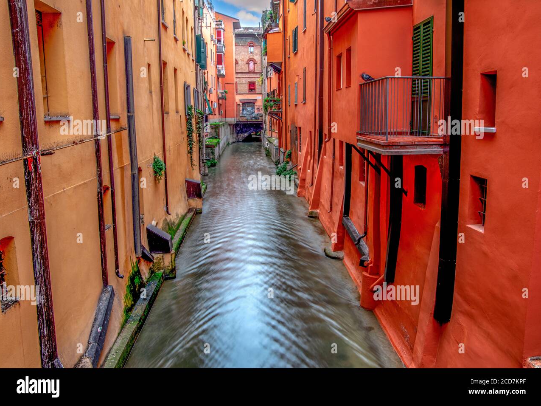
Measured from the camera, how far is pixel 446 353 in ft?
21.5

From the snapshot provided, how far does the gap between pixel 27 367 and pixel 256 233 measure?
10.9m

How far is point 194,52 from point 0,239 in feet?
65.9

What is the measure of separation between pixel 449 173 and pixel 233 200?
15.4m

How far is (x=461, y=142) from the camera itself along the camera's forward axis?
248 inches

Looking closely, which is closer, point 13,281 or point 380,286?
point 13,281

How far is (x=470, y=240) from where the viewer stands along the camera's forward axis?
19.9 ft

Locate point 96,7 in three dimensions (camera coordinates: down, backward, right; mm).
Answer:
(-3227, -7688, -2866)

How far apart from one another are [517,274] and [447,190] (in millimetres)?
1768

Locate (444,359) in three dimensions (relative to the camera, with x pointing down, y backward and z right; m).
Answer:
(2.21, -6.58, 2.46)

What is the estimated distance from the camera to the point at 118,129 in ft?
29.0

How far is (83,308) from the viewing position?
6.66 m

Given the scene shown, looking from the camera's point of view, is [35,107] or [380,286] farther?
[380,286]

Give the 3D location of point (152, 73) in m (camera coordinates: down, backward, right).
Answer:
(-3.50, -12.58, -3.20)

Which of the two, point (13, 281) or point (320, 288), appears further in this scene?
point (320, 288)

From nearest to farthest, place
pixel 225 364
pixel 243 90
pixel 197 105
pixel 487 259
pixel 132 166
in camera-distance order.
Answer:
1. pixel 487 259
2. pixel 225 364
3. pixel 132 166
4. pixel 197 105
5. pixel 243 90

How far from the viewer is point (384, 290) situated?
9520mm

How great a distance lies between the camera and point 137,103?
1058cm

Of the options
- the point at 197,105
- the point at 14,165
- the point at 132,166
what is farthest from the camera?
the point at 197,105

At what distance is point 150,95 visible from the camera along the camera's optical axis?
39.8 feet

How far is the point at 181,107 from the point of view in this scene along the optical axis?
59.6ft

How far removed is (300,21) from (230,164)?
50.5 feet

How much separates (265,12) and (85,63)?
30339 millimetres
